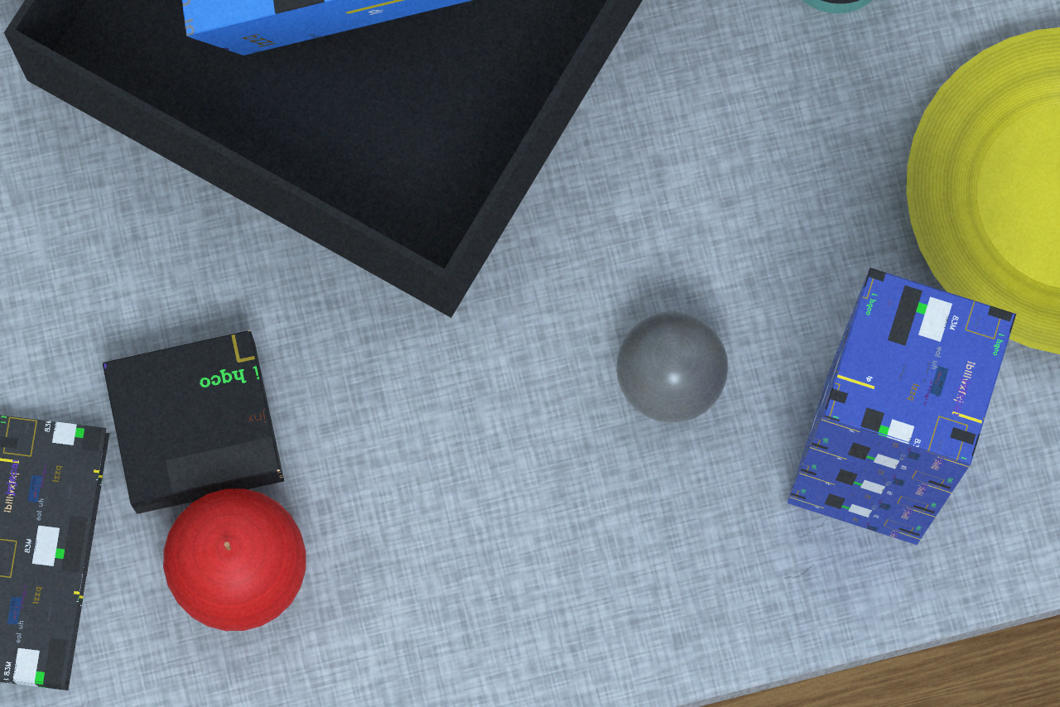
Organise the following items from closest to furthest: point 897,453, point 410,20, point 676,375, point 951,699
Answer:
point 897,453, point 676,375, point 410,20, point 951,699

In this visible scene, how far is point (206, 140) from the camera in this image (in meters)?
1.562

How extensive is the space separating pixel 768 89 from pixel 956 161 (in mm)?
106

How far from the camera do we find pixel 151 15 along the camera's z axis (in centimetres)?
165.5

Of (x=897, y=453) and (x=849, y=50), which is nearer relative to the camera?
(x=897, y=453)

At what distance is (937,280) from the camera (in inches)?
63.18

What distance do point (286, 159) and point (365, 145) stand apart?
4.2cm

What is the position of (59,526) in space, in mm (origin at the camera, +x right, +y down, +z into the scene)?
(-238, 87, 1578)

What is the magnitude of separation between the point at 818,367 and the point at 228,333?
306mm

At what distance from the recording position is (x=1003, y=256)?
5.319 feet

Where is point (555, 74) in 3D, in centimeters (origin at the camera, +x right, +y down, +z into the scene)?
(1.3, -14.8, 164.6)

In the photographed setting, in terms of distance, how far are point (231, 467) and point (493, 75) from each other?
0.835 feet

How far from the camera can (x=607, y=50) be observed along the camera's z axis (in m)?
1.638

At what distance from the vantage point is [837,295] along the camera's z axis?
162.0 centimetres

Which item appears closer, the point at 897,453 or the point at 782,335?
the point at 897,453

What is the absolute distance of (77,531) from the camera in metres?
1.577

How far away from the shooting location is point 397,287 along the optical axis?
1.621 metres
